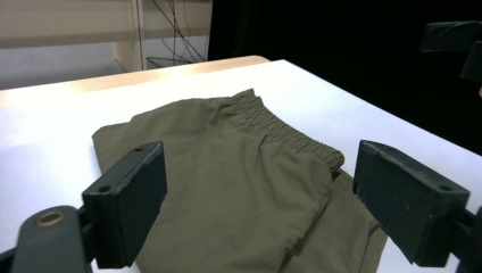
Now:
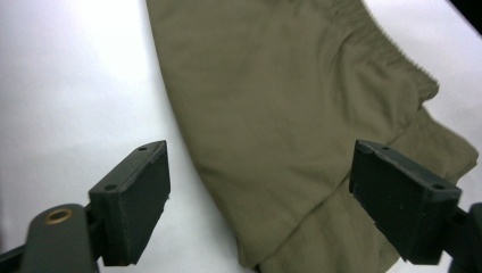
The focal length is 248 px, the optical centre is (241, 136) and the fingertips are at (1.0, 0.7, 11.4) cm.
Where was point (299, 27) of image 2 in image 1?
[224, 144]
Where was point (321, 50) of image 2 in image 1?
[244, 156]
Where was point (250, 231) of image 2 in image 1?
out of view
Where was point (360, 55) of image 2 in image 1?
[276, 149]
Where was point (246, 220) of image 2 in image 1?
out of view
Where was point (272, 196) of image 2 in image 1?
out of view
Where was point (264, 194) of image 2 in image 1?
out of view
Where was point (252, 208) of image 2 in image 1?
out of view
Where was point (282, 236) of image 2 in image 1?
out of view
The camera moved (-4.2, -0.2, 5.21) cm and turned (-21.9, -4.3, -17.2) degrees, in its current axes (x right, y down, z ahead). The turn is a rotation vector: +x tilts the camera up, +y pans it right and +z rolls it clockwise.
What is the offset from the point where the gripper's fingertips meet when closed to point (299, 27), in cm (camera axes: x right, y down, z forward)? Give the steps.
Same point in image 1: (224, 144)
Lens distortion: small
With the camera's turn undone = (224, 144) rotated by (21.9, 4.3, 17.2) degrees = (255, 44)
Shift in x = 255 − 299 = -44 px
Pixels from centre = 255 − 241 = 14 px
Depth = (focal length × move right − pixels from centre × move ahead) ÷ shift = (248 × (-4.2) − 14 × 5.21) ÷ (-44) = (-1041.6 − 72.94) ÷ (-44) = -1114.54 ÷ (-44) = 25.3 cm
Right of the camera ≈ 6.0 cm
Down from the camera ≈ -11.2 cm
Offset = (right, down, depth) − fingertips = (6.0, -11.2, 25.3) − (1.0, 0.7, 11.4) = (5.0, -11.9, 13.9) cm
Between the fingers? no
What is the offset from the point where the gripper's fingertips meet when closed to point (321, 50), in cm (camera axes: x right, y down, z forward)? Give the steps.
Same point in image 1: (244, 156)
Lens distortion: small
With the camera's turn undone = (244, 156) rotated by (21.9, 4.3, 17.2) degrees = (272, 63)
Shift in x = 272 − 321 = -49 px
Pixels from centre = 272 − 241 = 31 px
Depth = (focal length × move right − pixels from centre × move ahead) ÷ shift = (248 × (-4.2) − 31 × 5.21) ÷ (-49) = (-1041.6 − 161.51) ÷ (-49) = -1203.11 ÷ (-49) = 24.6 cm
Right of the camera = (x − centre x) × depth ÷ focal length = (321 − 241) × 24.6 ÷ 248 = 7.9 cm
Down from the camera = (y − centre y) × depth ÷ focal length = (50 − 136) × 24.6 ÷ 248 = -8.5 cm
Offset = (right, down, depth) − fingertips = (7.9, -8.5, 24.6) − (1.0, 0.7, 11.4) = (6.9, -9.2, 13.2) cm
Between the fingers? no
